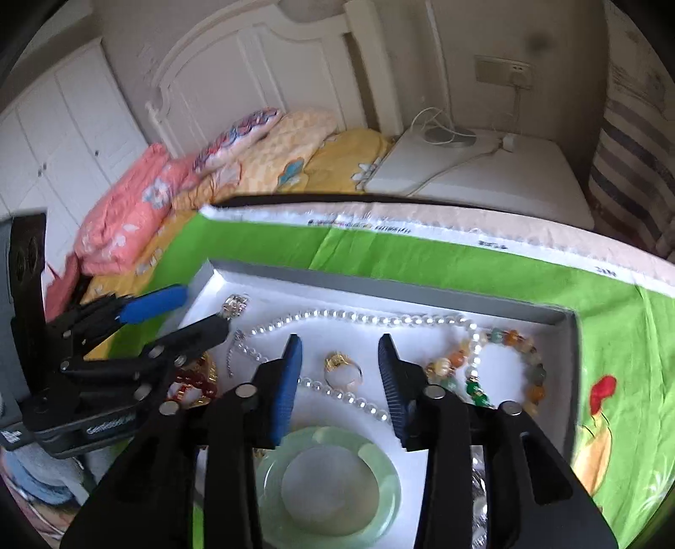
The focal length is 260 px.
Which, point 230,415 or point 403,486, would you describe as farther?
point 403,486

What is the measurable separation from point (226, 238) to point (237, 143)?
0.561 m

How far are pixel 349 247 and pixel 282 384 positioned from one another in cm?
15.6

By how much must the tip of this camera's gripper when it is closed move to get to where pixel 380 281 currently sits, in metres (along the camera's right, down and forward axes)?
(0.023, -0.035, 0.028)

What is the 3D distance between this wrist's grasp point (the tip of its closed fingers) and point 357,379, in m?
0.032

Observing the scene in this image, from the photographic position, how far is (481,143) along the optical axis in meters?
0.559

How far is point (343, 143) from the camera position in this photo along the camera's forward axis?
73.1 centimetres

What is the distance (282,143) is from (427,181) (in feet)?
1.501

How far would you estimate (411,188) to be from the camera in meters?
0.496

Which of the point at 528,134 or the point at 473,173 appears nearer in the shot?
the point at 473,173

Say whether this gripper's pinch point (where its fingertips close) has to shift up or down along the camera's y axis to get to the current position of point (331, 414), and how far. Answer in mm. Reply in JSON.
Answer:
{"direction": "down", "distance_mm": 43}

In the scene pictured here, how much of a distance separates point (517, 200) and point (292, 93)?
0.831 metres

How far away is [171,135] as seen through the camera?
122.0cm

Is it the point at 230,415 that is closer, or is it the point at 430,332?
the point at 230,415

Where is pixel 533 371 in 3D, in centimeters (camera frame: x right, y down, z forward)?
(11.1, 5.3, 11.3)

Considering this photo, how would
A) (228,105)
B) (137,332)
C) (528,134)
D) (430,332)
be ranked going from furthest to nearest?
1. (228,105)
2. (528,134)
3. (137,332)
4. (430,332)

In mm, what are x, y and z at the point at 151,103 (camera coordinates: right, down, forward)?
(-1225, -1139, 1046)

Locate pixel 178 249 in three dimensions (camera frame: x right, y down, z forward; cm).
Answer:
(-22.0, -4.0, 30.2)

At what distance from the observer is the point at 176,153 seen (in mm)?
1352

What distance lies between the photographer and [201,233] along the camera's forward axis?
32.1 cm

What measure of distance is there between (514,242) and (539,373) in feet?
0.366

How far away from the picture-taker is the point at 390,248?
0.210 metres

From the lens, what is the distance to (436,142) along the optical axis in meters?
0.601

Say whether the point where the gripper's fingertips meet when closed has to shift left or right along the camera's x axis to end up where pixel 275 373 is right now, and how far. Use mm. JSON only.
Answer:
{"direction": "left", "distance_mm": 25}

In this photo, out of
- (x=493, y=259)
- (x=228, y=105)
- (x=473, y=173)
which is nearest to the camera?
(x=493, y=259)

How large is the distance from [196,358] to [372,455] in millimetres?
105

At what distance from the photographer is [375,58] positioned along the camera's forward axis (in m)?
0.558
